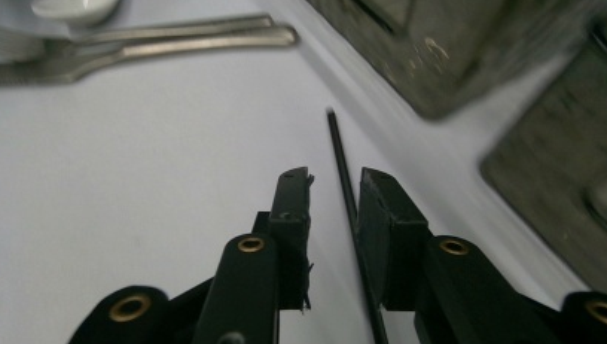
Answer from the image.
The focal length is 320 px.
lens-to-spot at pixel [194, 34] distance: 204 millimetres.
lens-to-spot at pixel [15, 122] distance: 183 millimetres.
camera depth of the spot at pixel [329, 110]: 174 millimetres.
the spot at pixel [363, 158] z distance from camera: 159 millimetres.
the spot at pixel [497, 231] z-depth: 138 millimetres.
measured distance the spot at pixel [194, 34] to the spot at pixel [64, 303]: 161 millimetres.
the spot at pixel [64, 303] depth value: 135 millimetres.
